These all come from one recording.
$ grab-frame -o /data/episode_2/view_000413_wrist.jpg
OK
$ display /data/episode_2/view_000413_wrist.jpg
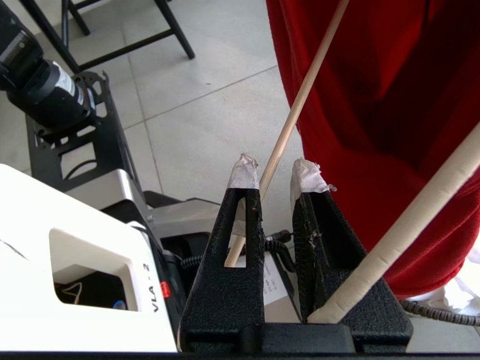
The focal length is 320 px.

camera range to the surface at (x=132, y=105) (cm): 122.2
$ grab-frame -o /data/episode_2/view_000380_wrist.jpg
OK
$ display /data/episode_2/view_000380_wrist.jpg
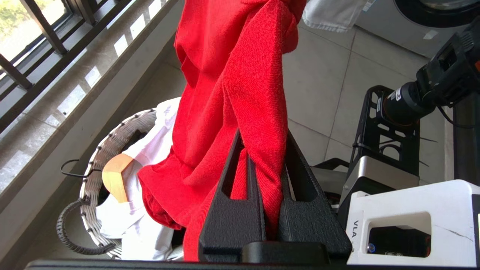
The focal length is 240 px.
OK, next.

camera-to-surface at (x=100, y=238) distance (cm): 53.3
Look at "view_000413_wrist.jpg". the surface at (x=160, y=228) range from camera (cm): 70.0
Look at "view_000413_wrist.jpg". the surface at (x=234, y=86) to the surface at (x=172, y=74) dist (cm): 26.4
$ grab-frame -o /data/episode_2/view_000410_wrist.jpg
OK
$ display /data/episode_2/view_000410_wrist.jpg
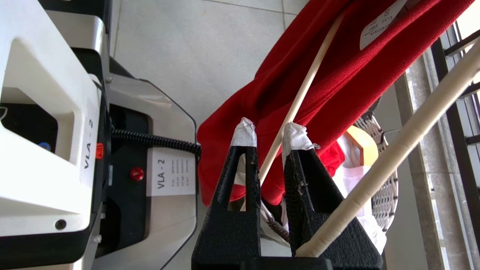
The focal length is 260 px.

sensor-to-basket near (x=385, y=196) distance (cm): 58.3
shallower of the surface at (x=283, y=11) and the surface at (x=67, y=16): surface at (x=67, y=16)
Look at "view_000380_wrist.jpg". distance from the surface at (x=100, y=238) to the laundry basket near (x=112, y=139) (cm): 23.3
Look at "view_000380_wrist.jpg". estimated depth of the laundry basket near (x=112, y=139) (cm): 61.4
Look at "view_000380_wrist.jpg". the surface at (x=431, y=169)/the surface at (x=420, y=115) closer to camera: surface at (x=420, y=115)
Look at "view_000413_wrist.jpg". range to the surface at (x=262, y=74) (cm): 114.0
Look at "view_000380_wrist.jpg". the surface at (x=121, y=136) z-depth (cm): 63.5
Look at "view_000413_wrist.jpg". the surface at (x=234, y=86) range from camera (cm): 114.6
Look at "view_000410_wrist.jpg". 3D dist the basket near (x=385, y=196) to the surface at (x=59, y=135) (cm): 61.8
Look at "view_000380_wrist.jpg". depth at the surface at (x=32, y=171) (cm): 61.7
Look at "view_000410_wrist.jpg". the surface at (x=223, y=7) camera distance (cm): 104.0
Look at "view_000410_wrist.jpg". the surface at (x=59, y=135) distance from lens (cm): 31.5
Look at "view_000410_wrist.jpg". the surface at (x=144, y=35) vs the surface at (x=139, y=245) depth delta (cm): 41.7
